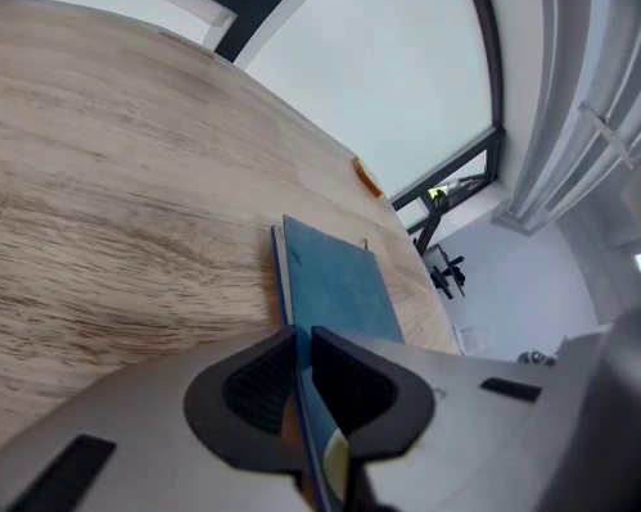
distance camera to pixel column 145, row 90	3.7 in
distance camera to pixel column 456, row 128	42.7 in
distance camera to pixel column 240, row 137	6.7 in
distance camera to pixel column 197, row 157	4.6 in
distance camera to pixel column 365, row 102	30.9 in
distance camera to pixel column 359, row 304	6.5 in
